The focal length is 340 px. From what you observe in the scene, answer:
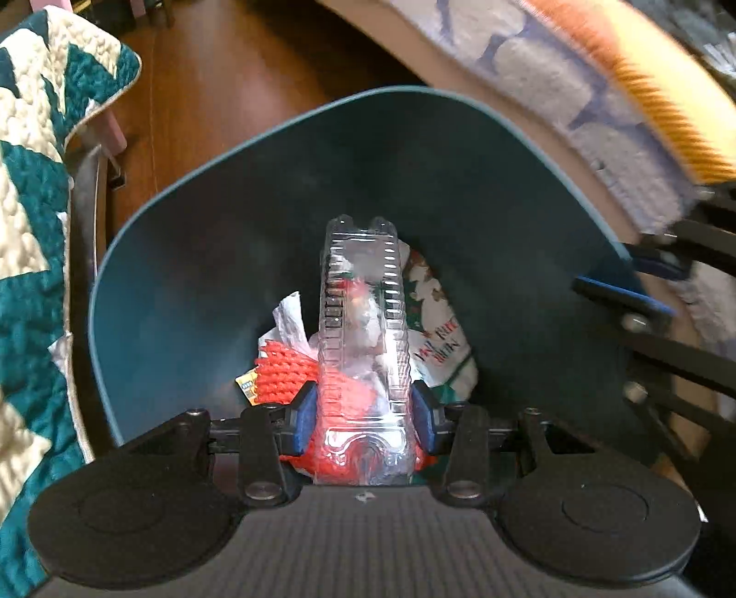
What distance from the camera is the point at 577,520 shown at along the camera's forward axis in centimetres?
4.4

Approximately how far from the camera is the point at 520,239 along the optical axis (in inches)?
7.13

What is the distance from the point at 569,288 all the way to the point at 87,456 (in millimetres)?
313

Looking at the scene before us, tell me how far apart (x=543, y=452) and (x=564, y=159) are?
0.292 meters

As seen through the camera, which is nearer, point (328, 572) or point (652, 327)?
point (328, 572)

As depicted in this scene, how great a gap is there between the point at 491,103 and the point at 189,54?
2.736 ft

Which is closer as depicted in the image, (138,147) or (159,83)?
(138,147)

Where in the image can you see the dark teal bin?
(207, 276)

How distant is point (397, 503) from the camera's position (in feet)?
0.184

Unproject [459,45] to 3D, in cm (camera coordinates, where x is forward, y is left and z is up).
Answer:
(27.3, -9.9, 27.2)

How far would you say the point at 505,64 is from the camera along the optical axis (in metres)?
0.242

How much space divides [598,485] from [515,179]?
0.151 m

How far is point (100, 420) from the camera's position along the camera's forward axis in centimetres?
23.8

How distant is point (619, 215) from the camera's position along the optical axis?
0.232m

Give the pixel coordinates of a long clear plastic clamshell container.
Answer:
[364, 299]

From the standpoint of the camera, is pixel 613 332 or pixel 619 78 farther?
pixel 619 78

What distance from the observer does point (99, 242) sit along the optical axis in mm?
324

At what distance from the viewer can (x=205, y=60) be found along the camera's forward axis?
635mm

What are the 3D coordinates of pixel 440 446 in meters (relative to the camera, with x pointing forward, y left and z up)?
(0.094, -0.022, -0.041)
